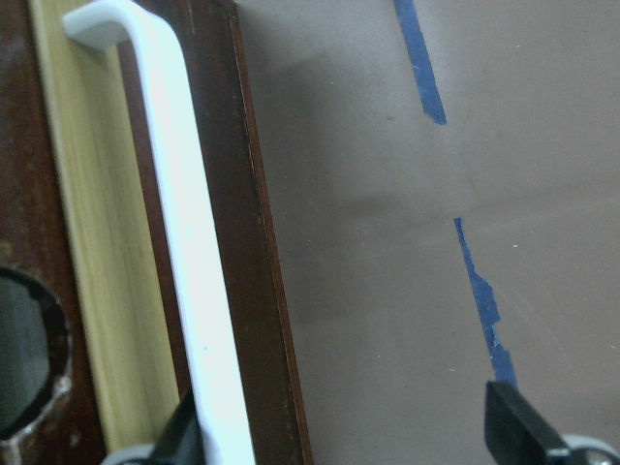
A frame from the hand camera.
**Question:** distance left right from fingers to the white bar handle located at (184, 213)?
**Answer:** Left 4.6 cm.

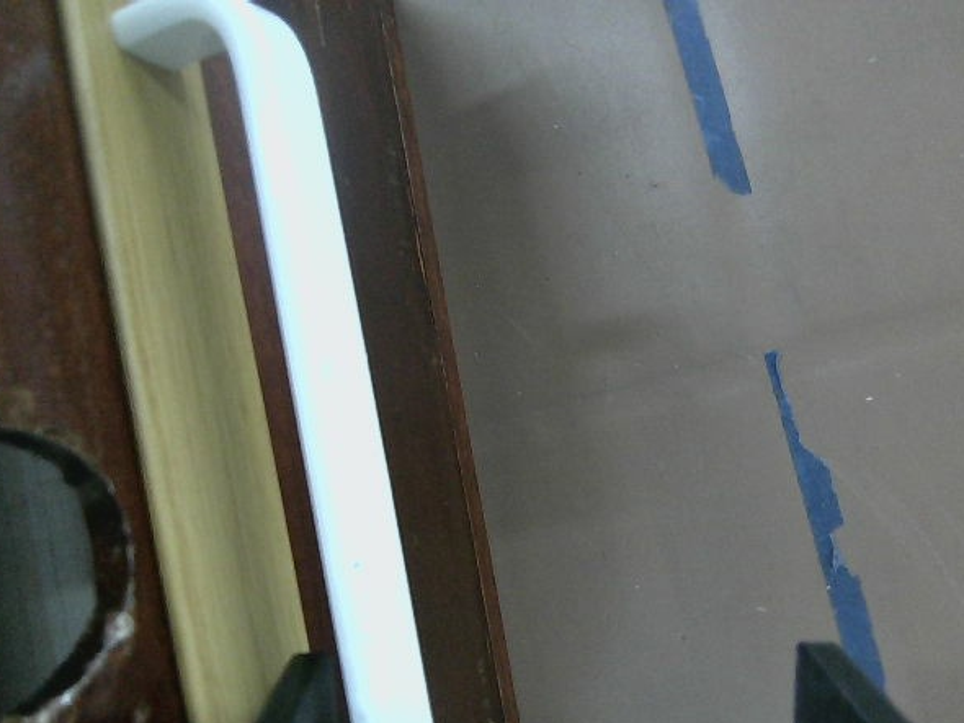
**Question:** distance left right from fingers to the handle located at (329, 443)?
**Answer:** Left 3.9 cm.

